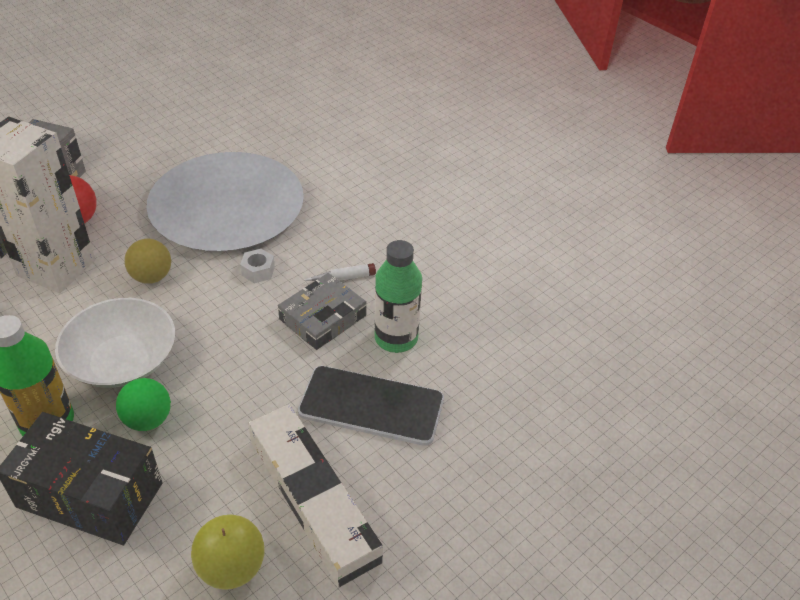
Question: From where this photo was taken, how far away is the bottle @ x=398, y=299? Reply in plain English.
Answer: That's 954mm.

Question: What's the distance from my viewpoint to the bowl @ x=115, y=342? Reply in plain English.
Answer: The depth is 1012mm.

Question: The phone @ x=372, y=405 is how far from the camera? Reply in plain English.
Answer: The camera is 955mm from the phone @ x=372, y=405.

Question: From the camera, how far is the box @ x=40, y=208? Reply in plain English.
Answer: 987mm, roughly.

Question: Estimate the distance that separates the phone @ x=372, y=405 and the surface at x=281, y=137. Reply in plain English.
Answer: Straight line: 536mm.

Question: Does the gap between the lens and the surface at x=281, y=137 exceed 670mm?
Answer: yes

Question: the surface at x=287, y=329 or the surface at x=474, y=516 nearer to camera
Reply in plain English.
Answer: Going with the surface at x=474, y=516.

